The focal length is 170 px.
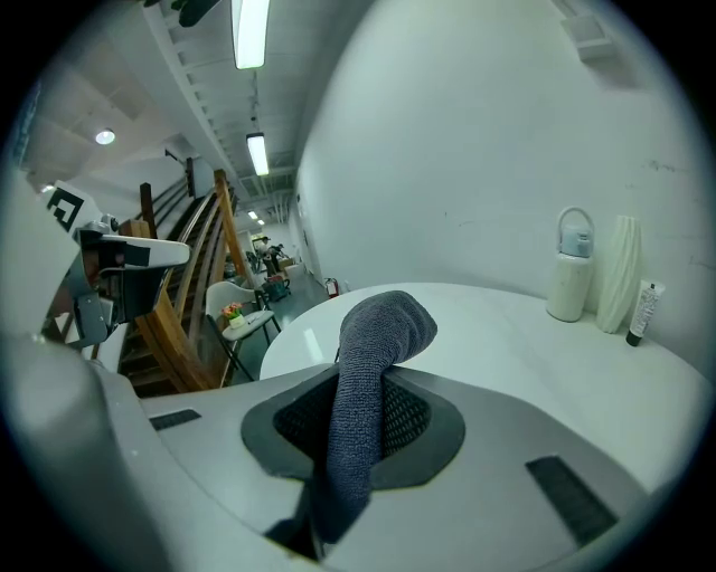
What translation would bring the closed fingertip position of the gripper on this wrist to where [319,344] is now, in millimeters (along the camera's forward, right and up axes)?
(237, -76, -80)

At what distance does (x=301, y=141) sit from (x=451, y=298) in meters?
2.592

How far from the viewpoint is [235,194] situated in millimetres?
2909

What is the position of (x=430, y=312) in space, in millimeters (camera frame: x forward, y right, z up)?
(380, 170, -70)

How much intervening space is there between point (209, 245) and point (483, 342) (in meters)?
2.084

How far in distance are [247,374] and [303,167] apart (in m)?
2.556

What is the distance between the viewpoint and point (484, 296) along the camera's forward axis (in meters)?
0.379

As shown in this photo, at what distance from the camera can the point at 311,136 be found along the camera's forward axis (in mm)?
1435

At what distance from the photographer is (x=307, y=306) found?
247.4cm

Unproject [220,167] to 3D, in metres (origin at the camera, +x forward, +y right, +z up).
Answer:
(1.763, -1.999, 1.685)

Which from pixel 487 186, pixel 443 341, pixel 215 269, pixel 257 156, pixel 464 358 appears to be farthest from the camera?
pixel 257 156

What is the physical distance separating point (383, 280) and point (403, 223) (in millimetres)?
407

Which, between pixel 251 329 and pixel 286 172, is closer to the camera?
pixel 251 329

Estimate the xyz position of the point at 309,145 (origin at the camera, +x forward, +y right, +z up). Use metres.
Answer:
(1.588, -0.562, 1.570)

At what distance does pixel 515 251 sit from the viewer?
0.336 m

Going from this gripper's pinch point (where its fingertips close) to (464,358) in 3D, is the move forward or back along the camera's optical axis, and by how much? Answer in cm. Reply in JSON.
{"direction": "forward", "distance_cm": 12.5}

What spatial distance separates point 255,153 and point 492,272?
2.623 meters

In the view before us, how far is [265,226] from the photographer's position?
378.5cm

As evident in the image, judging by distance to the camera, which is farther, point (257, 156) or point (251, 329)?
point (257, 156)

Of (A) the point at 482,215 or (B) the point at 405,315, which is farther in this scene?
(A) the point at 482,215

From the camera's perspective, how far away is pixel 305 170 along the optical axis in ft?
6.491

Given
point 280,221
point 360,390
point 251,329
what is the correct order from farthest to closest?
point 280,221
point 251,329
point 360,390

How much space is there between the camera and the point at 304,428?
0.064m

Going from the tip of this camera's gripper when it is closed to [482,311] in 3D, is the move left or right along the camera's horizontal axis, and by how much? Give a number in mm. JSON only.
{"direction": "right", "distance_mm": 286}

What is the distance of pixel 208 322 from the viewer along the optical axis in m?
1.140

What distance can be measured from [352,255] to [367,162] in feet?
2.329

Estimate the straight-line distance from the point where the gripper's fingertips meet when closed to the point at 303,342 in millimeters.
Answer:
289
